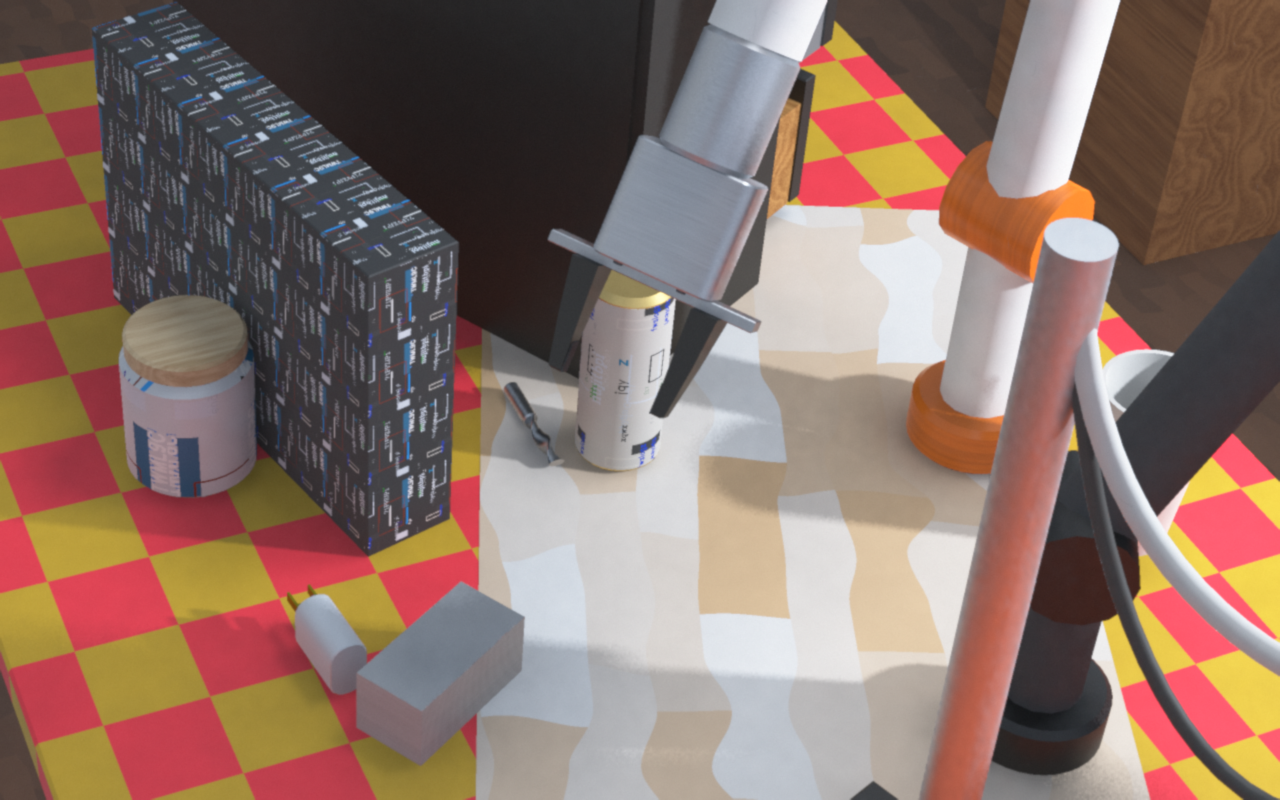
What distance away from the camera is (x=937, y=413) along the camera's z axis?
1.482 m

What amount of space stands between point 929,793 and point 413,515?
0.380 m

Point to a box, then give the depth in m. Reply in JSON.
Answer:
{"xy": [287, 267], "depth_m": 1.342}

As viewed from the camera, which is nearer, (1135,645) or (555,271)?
(1135,645)

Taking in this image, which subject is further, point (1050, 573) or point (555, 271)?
point (555, 271)

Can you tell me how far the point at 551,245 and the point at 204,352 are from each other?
238 millimetres

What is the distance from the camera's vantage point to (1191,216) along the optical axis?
10.173 feet

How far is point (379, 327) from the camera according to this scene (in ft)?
4.245

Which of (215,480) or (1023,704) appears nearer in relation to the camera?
(1023,704)

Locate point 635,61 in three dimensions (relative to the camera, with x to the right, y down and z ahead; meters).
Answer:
(-0.003, -0.194, 1.372)

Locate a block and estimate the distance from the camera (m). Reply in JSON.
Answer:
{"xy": [439, 672], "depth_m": 1.271}

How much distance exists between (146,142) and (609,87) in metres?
0.282

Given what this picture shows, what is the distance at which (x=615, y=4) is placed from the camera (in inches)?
53.48

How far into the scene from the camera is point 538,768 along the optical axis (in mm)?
1282

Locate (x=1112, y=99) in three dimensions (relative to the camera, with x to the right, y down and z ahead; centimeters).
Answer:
(61.2, -38.9, 310.1)

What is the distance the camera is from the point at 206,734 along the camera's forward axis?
1.284 m

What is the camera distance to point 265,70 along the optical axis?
1573 mm

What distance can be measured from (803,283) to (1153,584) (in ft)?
1.119

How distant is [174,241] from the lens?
1.454m
